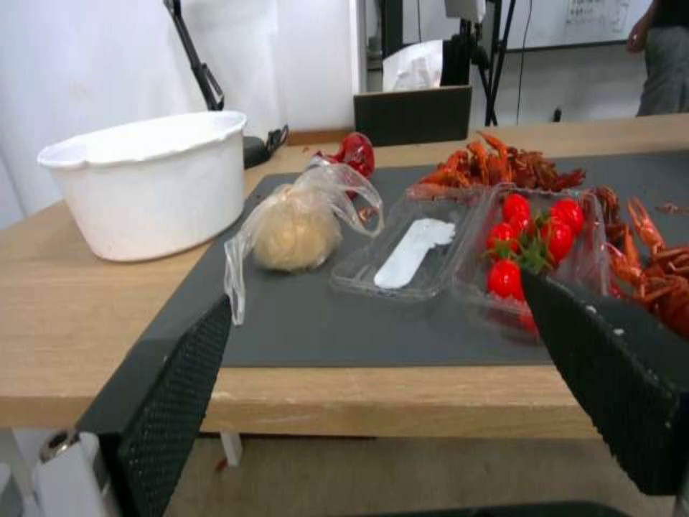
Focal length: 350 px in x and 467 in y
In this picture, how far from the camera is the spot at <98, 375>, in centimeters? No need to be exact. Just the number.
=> 26
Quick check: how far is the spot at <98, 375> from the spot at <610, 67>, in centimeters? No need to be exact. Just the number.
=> 329
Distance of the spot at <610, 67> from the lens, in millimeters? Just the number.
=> 2513
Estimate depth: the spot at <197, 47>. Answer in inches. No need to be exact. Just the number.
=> 31
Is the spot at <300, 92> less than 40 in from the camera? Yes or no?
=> Yes
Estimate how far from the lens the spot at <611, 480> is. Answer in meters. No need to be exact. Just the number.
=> 1.01
